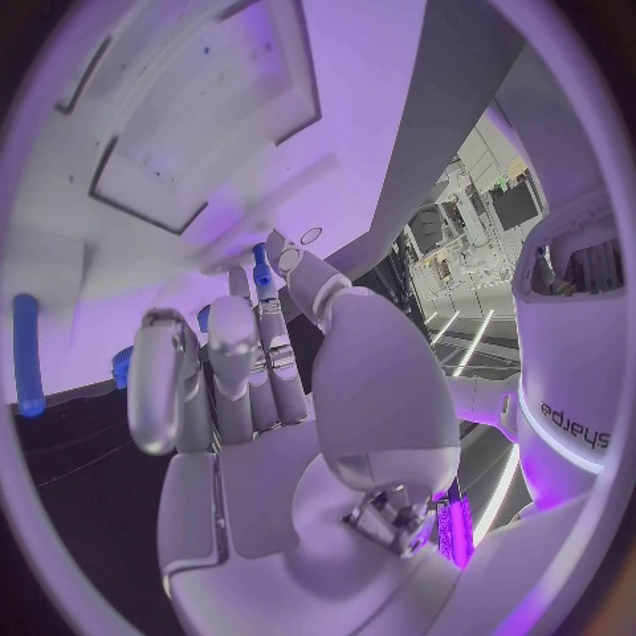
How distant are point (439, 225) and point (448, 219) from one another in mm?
1744

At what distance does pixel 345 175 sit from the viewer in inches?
4.37

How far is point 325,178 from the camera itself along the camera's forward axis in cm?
10.3

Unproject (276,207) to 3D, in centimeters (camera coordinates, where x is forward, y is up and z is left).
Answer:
(10.4, 5.6, 2.2)

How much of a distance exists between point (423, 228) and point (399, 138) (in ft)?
6.07

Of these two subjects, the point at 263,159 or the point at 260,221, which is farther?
the point at 260,221

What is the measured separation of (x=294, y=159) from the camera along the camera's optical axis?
0.258 ft

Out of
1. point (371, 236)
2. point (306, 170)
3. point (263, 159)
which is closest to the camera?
point (263, 159)

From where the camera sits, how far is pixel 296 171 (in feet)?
0.28

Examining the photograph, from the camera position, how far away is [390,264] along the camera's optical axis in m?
0.72

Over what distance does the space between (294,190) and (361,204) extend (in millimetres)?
93

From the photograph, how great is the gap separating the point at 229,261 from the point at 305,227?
0.07m

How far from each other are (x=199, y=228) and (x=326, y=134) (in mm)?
79

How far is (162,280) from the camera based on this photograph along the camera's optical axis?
94 millimetres

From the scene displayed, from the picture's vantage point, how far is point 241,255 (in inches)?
5.01

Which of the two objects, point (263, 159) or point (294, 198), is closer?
point (263, 159)

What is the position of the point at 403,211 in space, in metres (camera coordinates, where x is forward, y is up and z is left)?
(0.256, 0.142, -0.153)

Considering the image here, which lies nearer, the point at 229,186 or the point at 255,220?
the point at 229,186

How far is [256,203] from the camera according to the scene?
92 millimetres

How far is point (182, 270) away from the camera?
101mm

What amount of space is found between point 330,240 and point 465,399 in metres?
0.47

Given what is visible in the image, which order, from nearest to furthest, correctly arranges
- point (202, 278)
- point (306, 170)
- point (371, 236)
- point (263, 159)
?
point (263, 159), point (306, 170), point (202, 278), point (371, 236)

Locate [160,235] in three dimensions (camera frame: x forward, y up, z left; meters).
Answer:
(0.068, 0.033, 0.076)
